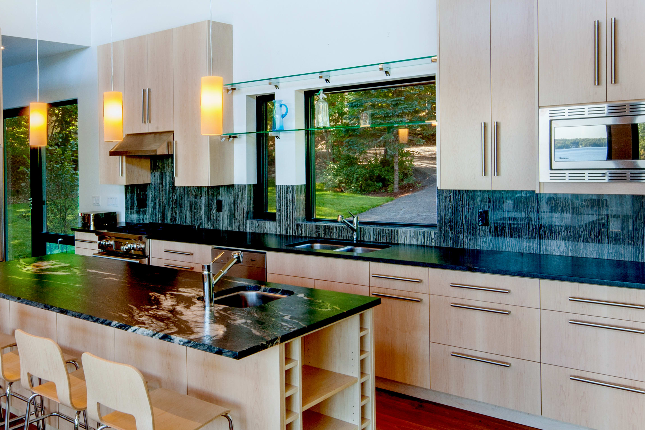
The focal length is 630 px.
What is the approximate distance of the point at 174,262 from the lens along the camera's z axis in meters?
5.01

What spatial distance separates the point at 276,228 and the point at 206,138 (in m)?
0.94

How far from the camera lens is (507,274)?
3456 millimetres

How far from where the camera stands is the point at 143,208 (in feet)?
20.1

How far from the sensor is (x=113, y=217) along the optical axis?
238 inches

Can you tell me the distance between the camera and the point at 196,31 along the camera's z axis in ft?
16.7

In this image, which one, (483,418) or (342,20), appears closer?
(483,418)

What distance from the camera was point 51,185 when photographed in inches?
278

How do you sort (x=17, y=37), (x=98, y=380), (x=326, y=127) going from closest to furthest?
(x=98, y=380), (x=326, y=127), (x=17, y=37)

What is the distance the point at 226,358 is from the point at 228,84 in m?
3.27

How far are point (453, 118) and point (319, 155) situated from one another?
1.40 meters

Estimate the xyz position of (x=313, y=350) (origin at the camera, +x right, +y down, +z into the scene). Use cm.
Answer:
(-5, 61, 288)

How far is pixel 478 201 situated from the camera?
4.15 meters

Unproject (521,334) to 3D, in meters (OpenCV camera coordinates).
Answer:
(1.02, 0.62, 3.46)

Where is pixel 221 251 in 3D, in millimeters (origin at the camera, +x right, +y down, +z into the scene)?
(-746, 260, 4538)

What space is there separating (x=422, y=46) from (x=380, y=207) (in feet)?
3.85

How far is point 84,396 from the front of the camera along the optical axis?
2516 mm

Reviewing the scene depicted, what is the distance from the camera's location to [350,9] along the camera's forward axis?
4636 millimetres

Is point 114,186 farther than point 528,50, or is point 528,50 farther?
point 114,186

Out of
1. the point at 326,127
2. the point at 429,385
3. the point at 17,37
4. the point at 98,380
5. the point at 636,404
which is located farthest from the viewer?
the point at 17,37

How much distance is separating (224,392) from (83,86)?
15.9 feet

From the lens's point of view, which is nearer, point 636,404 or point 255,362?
point 255,362

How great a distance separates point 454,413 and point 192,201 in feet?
9.98
